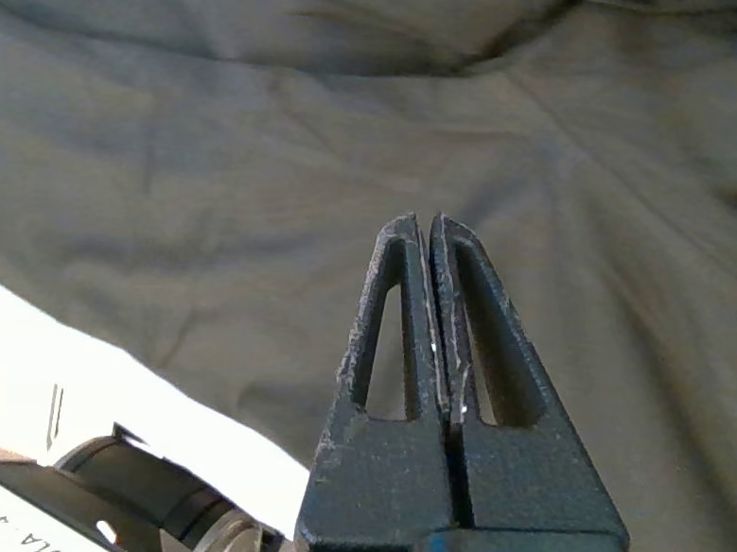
Operator: Pixel x=223, y=322 or pixel x=391, y=201: which one is nearer the camera?
Robot: Pixel x=391, y=201 is closer to the camera.
Operator: Quick check: how far is pixel x=391, y=68 from pixel x=223, y=322?
Robot: Roughly 11.4cm in a straight line.
Operator: How far away does pixel x=391, y=68 sit from the point where this was shot?
Robot: It's 19.7cm away.
Operator: how about pixel x=673, y=164, is it farther than 9cm from the camera
(yes/no)
Robot: yes
Operator: Need depth of pixel x=310, y=245 from the camera.
Robot: Pixel x=310, y=245 sits about 21.8cm away.
